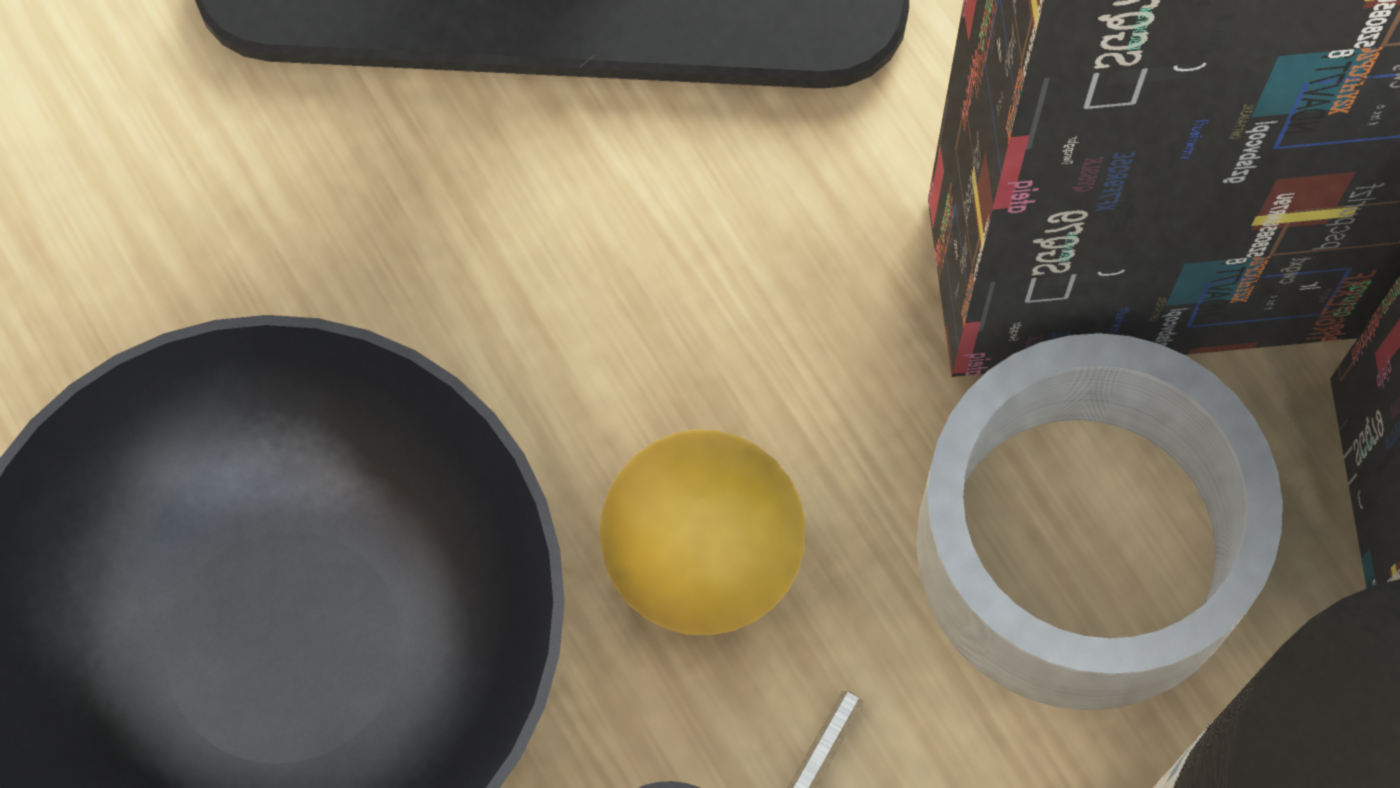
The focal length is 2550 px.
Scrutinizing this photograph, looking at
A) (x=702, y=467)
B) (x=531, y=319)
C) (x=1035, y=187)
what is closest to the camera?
(x=1035, y=187)

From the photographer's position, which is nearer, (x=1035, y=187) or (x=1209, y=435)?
(x=1035, y=187)

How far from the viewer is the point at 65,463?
0.705m

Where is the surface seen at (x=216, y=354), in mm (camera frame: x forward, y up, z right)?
(708, 11, -134)

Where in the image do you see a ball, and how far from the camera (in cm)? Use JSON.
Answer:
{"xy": [702, 532], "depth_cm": 67.3}

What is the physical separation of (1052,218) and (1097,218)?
0.039ft

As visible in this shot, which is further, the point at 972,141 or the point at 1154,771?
the point at 1154,771

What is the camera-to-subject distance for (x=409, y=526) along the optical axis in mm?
725

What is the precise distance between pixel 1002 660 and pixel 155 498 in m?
0.243

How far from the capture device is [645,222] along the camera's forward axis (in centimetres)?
76.2

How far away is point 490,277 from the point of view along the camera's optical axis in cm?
75.7

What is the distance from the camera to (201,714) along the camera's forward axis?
0.712 meters

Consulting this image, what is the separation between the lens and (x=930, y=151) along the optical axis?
768 millimetres

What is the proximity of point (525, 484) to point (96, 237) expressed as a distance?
171 millimetres

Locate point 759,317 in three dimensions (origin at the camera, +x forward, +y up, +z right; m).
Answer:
(0.752, 0.023, 0.018)

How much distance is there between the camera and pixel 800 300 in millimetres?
753

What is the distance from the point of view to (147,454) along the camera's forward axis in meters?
0.719

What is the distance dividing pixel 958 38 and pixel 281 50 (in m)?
0.226
